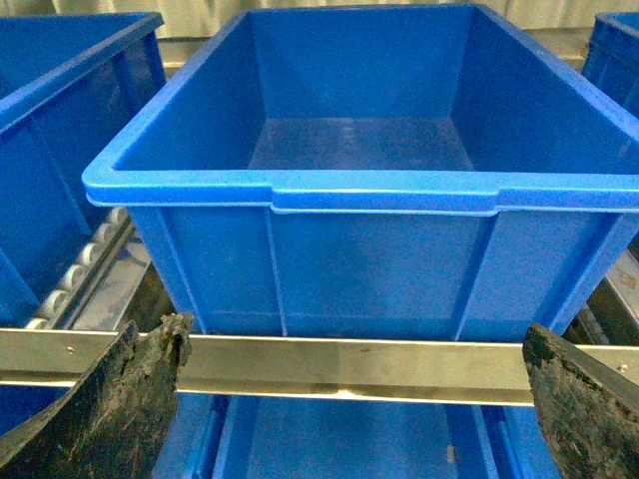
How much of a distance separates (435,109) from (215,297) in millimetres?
516

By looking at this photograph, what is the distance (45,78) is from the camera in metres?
0.38

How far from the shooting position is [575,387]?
0.260 ft

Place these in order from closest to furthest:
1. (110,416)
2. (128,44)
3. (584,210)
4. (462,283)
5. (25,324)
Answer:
(110,416) < (584,210) < (462,283) < (25,324) < (128,44)

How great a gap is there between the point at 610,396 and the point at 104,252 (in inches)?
17.39

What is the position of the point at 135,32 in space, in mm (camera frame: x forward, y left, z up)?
(539, 252, 289)

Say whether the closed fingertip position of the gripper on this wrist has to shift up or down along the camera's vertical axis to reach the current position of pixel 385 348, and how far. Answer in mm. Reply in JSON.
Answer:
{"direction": "down", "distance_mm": 55}

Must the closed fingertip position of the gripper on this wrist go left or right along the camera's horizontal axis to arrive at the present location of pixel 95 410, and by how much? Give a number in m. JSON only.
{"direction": "left", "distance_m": 0.048}

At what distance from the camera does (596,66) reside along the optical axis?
24.55 inches

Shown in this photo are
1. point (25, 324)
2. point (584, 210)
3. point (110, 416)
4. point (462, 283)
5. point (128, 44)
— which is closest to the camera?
point (110, 416)

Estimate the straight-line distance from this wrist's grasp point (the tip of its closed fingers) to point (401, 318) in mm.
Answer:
212

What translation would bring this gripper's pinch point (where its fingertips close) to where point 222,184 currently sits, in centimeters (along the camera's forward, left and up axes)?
(11.4, 6.0, 5.4)

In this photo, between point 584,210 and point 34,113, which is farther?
point 34,113

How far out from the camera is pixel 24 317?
362 mm

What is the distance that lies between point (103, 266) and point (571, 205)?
402 mm

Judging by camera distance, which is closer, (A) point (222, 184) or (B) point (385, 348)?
(A) point (222, 184)

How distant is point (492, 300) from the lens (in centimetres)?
28.3

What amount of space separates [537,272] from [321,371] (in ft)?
0.57

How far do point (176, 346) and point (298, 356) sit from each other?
0.726 feet

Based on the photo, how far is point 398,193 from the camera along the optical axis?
203mm

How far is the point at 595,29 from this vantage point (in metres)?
0.63

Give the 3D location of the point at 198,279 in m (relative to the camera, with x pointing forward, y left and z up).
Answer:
(0.283, 0.086, -0.026)

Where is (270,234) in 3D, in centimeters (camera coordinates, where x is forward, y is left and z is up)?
(24.4, 3.0, 0.6)

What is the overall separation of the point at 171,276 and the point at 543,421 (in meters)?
0.25

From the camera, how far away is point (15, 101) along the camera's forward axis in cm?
33.8

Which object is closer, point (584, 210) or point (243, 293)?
point (584, 210)

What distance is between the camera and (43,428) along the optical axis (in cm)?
6.5
